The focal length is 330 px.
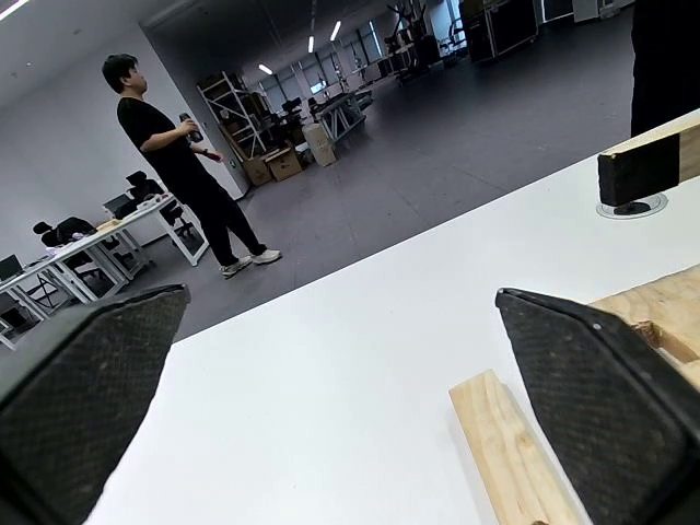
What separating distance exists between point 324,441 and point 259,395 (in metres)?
0.111

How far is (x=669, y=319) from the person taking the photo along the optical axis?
0.209 m

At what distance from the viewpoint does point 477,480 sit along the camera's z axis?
0.207 m

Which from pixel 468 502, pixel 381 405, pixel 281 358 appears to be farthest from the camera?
pixel 281 358

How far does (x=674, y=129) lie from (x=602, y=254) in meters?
0.198

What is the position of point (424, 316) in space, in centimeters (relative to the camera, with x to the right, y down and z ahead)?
(7.9, 3.9, 34.7)

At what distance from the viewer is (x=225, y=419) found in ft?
1.141

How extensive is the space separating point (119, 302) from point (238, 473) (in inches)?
10.86

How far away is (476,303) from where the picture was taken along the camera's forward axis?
13.03 inches

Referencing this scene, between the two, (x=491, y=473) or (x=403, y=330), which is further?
(x=403, y=330)

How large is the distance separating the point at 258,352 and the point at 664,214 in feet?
1.507

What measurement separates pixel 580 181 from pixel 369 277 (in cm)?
29.7

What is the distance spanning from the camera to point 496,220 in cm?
43.4

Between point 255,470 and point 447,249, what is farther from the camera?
point 447,249

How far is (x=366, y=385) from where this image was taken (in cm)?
30.5

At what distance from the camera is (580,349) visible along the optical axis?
0.062 m

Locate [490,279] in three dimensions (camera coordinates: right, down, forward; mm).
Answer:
(150, 0, 350)

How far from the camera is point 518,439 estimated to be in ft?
0.638

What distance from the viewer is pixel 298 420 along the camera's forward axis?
1.004ft

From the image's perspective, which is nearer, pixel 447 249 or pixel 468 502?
pixel 468 502

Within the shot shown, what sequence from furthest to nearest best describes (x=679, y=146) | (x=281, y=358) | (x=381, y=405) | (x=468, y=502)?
(x=281, y=358), (x=381, y=405), (x=468, y=502), (x=679, y=146)

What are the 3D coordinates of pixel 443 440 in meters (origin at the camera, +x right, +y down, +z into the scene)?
(0.067, 0.114, 0.235)

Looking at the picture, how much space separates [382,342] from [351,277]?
15.0 centimetres
